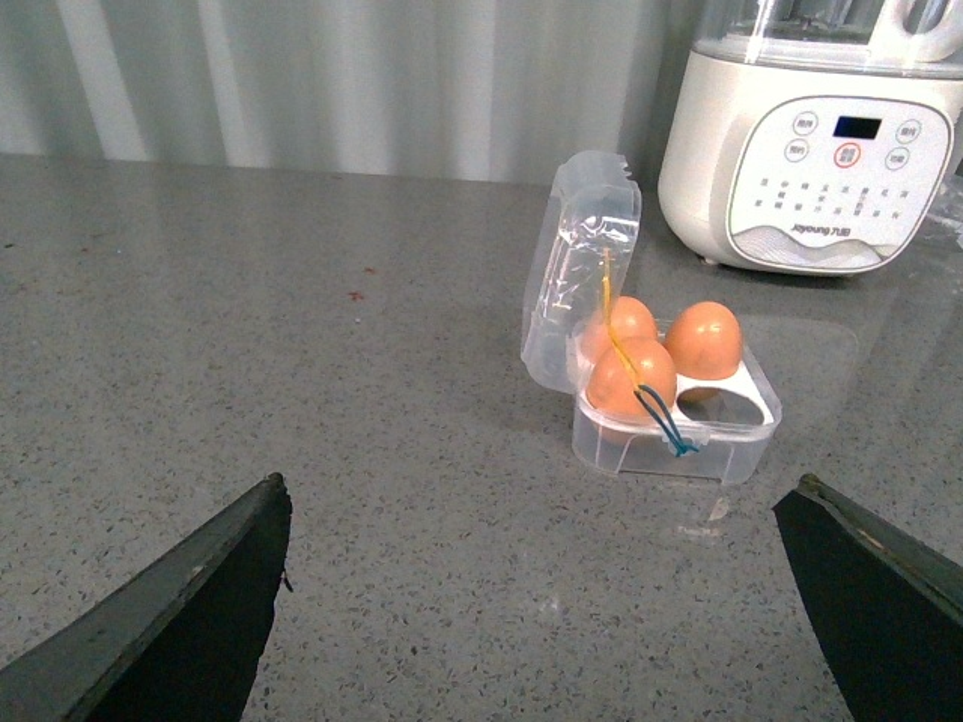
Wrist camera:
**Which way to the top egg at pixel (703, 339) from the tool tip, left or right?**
Easy: right.

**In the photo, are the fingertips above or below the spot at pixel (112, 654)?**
In the photo, the fingertips are above the spot at pixel (112, 654).

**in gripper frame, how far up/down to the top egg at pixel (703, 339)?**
Go 2.8in down.

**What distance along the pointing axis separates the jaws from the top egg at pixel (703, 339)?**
Approximately 7.8in.

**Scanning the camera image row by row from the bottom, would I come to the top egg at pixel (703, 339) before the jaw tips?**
No.

